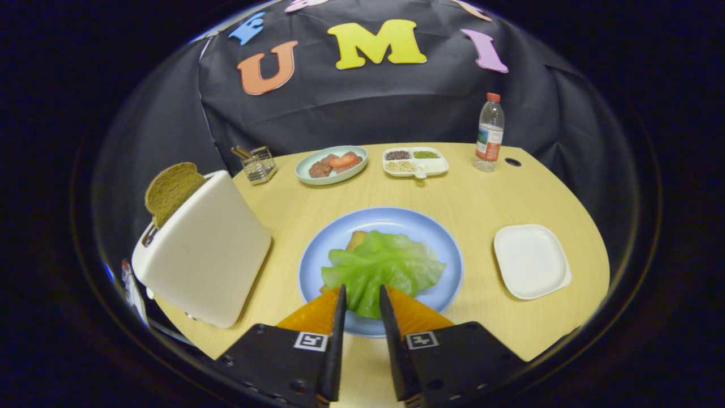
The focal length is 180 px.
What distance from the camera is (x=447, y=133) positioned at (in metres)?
0.640

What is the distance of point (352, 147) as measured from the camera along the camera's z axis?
53.5 centimetres

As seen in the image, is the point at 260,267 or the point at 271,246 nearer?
the point at 260,267

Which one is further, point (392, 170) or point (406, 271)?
point (392, 170)

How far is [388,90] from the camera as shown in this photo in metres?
0.550

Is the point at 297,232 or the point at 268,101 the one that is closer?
the point at 297,232

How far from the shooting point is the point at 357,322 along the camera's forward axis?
0.516 feet

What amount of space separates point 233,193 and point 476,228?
1.206ft

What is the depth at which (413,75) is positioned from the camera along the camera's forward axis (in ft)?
1.611

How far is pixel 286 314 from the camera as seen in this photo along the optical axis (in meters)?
0.177

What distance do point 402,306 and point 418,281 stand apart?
0.220ft

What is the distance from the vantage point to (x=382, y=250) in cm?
19.4

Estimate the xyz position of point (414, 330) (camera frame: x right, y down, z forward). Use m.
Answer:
(0.025, 0.076, 0.074)

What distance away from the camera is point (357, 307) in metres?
0.142

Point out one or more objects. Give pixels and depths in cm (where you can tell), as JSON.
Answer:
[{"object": "small wire holder", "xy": [257, 164]}, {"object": "white toaster", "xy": [207, 250]}, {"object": "water bottle", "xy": [489, 133]}, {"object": "brown bread slice", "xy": [170, 189]}, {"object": "leafy greens", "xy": [382, 266], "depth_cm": 17.2}, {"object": "blue plate", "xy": [340, 232], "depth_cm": 27.0}]

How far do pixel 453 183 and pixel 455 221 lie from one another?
135 mm

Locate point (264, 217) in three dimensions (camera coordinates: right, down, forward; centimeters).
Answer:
(-22.8, 2.5, 35.8)

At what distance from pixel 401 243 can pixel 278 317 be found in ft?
0.639
